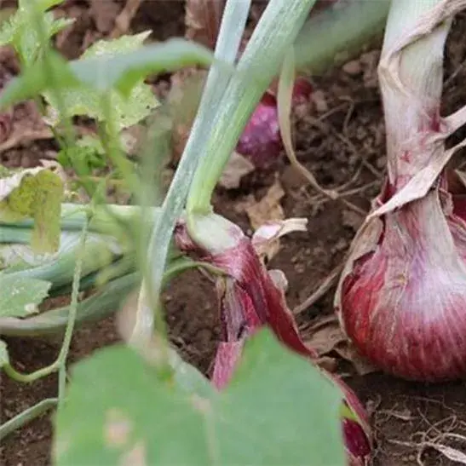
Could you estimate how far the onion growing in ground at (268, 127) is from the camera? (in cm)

81.6 centimetres or so.

